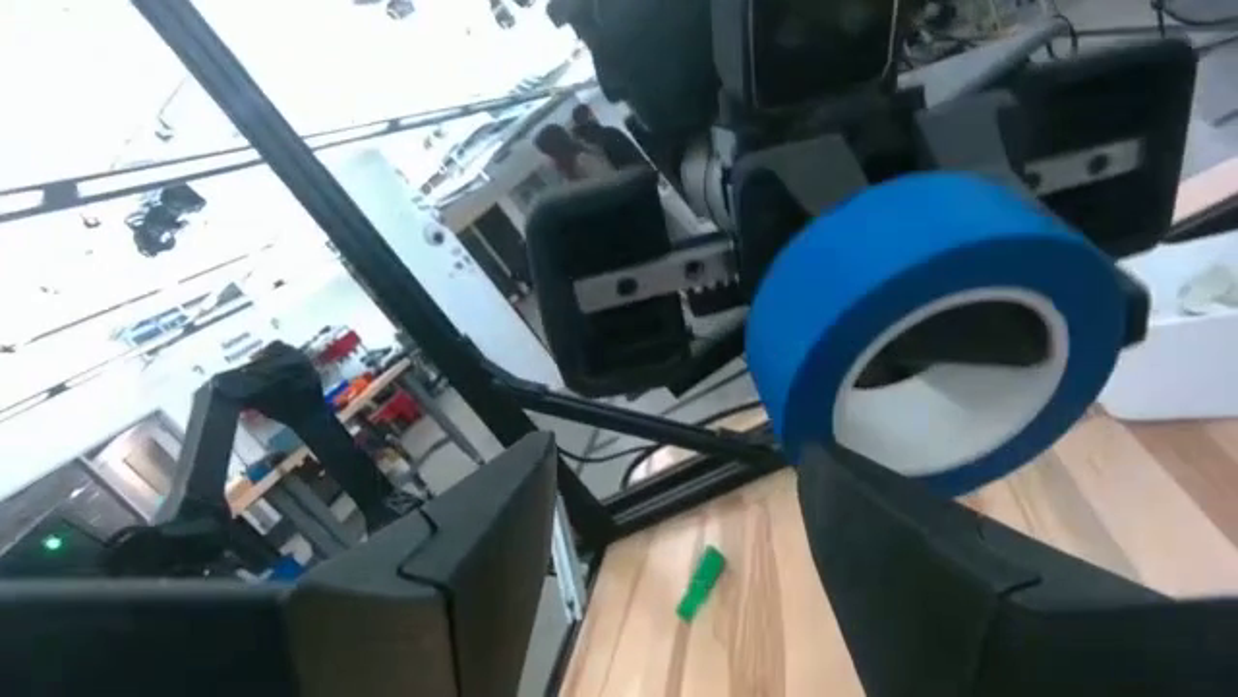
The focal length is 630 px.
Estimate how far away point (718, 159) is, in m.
0.22
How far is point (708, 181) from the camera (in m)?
0.23
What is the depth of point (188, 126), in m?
3.65
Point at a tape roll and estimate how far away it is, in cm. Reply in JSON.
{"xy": [935, 244], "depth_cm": 9.7}
